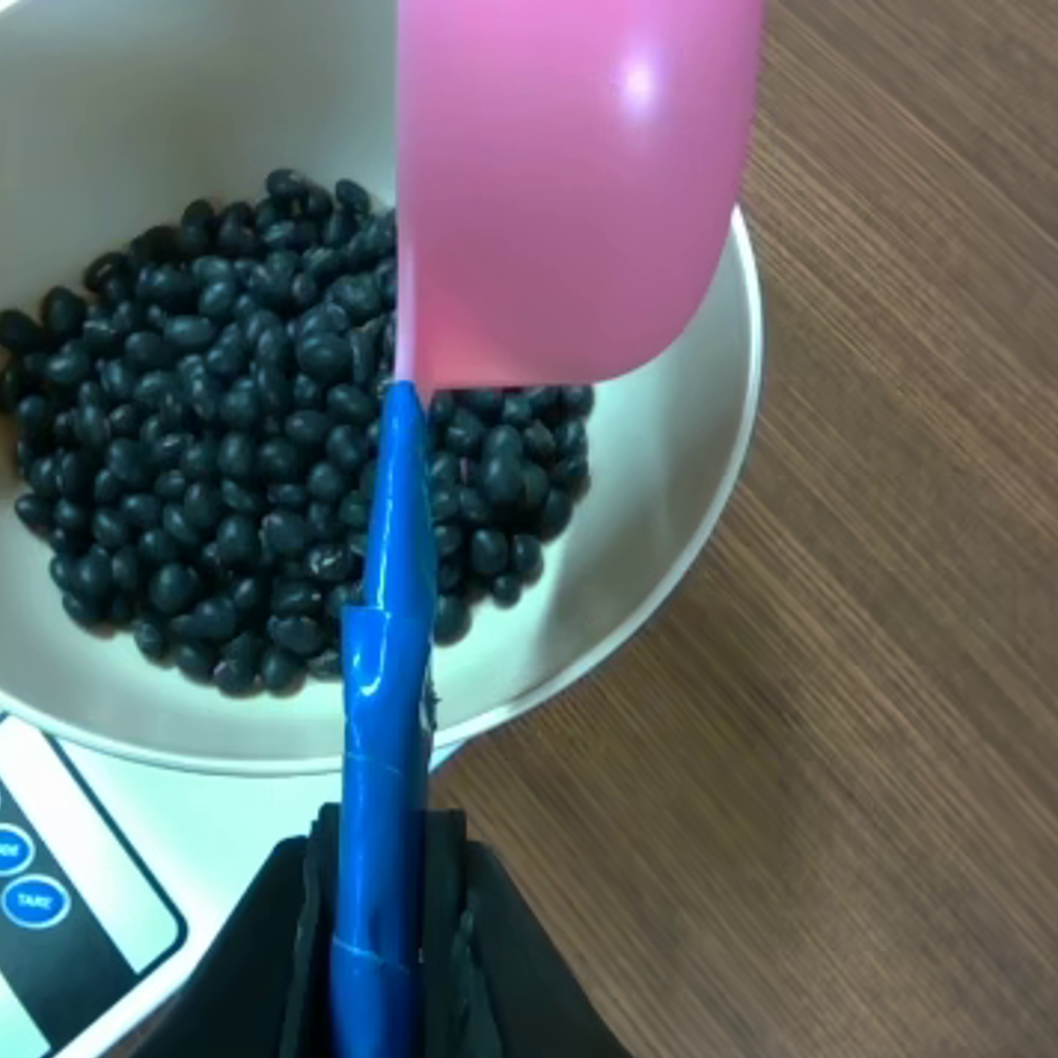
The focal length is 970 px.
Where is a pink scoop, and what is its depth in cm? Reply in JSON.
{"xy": [572, 99], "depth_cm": 10.0}
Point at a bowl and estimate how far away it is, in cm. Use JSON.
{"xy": [90, 114], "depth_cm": 20.9}
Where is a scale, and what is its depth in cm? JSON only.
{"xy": [31, 863], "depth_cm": 21.6}
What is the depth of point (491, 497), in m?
0.205
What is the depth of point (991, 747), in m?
0.244
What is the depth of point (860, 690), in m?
0.249
